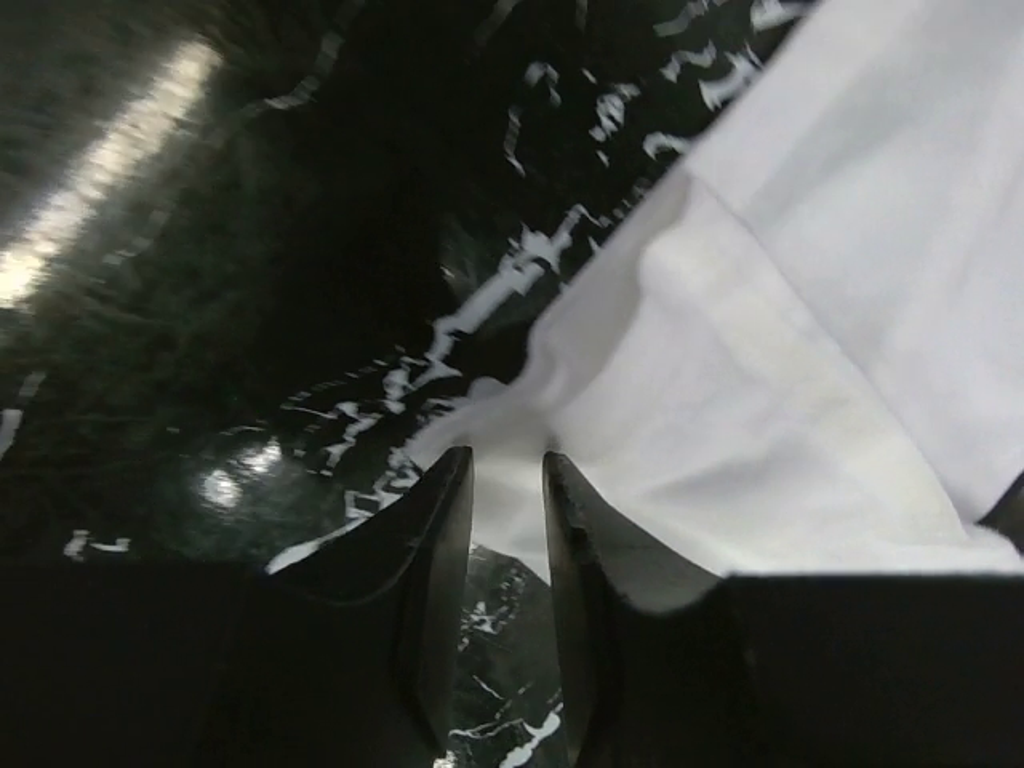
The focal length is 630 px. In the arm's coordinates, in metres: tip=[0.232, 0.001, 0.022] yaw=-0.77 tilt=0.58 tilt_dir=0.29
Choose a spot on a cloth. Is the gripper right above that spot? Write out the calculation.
Cloth: at (780, 368)
Going straight down, the gripper lands at: (488, 442)
Offset right in the image ≈ 0.079 m
Offset up in the image ≈ 0.017 m
Image right, in the arm's axes = (cos(yaw), sin(yaw)) = (cos(-0.77), sin(-0.77)) = (0.718, -0.696)
Image up, in the arm's axes = (-sin(yaw), cos(yaw)) = (0.696, 0.718)
Move = offset right × image right + offset up × image up = 0.079 × (0.718, -0.696) + 0.017 × (0.696, 0.718) = (0.069, -0.043) m
Goal = tip + move = (0.232, 0.001) + (0.069, -0.043) = (0.301, -0.042) m
Length of the move = √(0.069² + (-0.043)²) = 0.081 m
Lined up (within 0.02 m)? 0.081 ≥ 0.02, so no
